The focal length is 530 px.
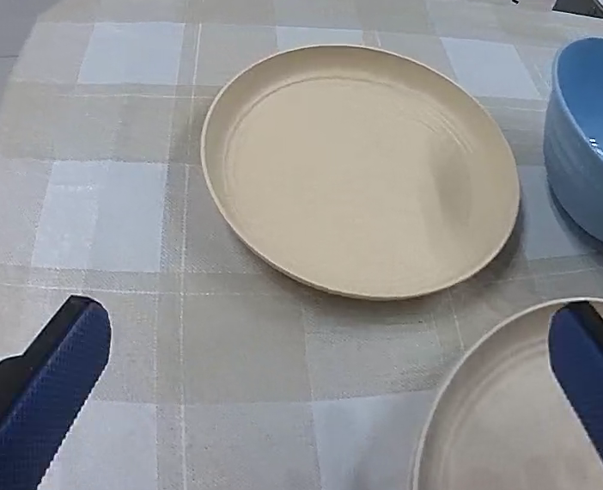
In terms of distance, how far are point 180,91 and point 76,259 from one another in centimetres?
17.5

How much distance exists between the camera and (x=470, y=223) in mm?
373

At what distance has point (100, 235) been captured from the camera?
0.337 metres

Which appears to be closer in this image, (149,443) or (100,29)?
(149,443)

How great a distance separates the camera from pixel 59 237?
13.05 inches

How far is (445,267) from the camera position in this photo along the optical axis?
0.352 metres

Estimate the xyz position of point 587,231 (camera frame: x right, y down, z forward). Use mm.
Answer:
(222, -3, 365)

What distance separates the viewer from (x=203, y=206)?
36.1 cm

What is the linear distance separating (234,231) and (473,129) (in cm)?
22.3

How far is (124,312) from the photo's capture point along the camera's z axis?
1.022ft

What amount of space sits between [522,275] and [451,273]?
6.5 cm

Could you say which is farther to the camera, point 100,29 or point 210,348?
point 100,29

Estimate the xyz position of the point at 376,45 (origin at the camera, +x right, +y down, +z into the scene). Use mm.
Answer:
(75, -197, 489)

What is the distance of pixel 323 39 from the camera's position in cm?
48.5

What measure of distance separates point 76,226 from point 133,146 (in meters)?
0.082

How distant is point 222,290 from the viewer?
1.080 feet
